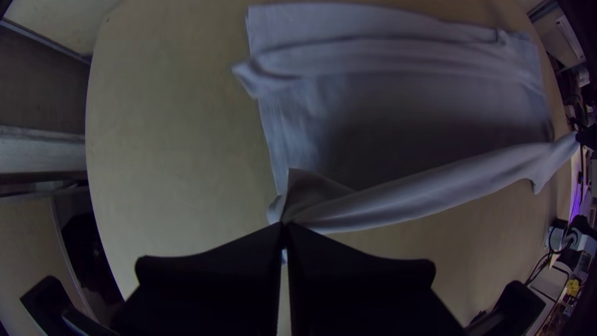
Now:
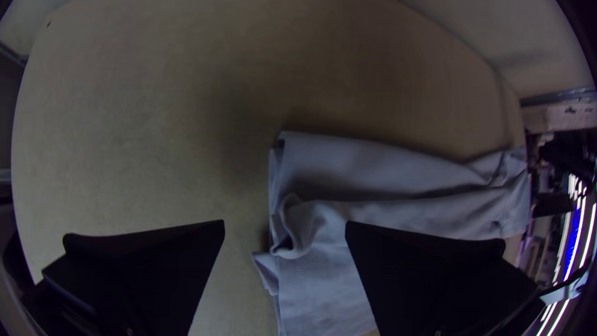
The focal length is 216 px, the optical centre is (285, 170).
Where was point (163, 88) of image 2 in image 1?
[193, 17]
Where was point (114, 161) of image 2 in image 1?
[167, 55]
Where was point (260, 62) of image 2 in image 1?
out of view
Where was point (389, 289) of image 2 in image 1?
on the gripper
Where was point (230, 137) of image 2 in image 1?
[230, 25]
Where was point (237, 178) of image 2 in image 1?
[235, 41]
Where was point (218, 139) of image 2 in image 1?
[223, 27]
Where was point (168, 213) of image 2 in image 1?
[196, 67]
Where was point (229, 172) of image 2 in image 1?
[230, 39]
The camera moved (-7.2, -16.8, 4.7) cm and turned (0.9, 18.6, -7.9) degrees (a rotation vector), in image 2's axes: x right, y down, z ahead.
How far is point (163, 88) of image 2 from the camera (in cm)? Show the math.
In image 1: (193, 17)
Lens distortion: too large to triangulate
Estimated depth ≈ 13.1 cm
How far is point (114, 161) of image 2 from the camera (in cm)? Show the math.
In image 1: (167, 55)
Lens distortion: too large to triangulate
Estimated depth ≈ 12.2 cm
